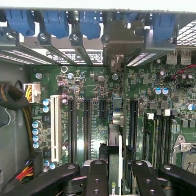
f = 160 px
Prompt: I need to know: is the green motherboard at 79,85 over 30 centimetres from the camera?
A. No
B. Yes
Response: A.

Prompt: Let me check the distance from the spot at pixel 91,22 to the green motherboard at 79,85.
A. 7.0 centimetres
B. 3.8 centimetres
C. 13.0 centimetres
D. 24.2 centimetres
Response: C.

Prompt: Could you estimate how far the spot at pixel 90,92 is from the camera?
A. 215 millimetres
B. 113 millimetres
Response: A.

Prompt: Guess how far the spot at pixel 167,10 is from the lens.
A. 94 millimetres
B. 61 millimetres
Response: B.

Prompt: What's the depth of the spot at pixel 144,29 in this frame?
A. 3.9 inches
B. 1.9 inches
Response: A.

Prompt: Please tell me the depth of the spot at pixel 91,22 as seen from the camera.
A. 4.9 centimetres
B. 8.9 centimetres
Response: B.

